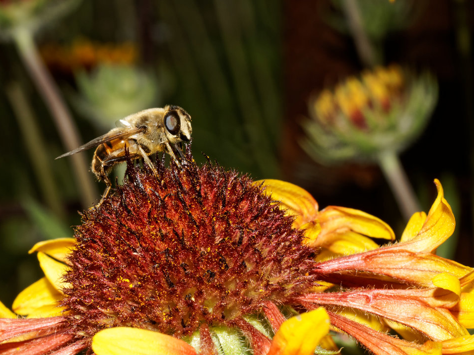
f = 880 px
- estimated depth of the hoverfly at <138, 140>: 92 millimeters
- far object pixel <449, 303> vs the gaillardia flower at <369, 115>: The gaillardia flower at <369, 115>
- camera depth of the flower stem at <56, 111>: 155 millimeters
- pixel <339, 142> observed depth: 151 millimeters
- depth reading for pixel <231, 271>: 76 millimeters
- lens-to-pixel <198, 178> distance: 83 millimeters
